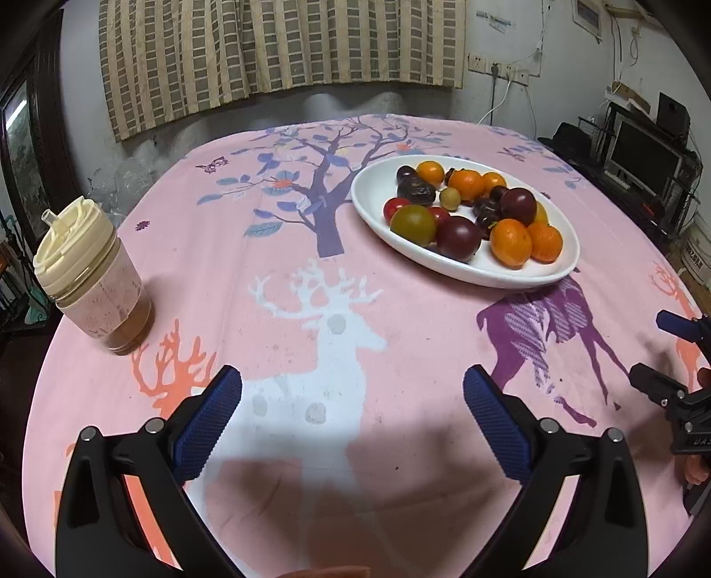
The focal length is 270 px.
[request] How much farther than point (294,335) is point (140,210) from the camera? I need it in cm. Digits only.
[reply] 14.3
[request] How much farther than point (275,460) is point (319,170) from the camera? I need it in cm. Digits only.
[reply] 24.5
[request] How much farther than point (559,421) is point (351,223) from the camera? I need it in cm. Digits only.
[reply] 14.4
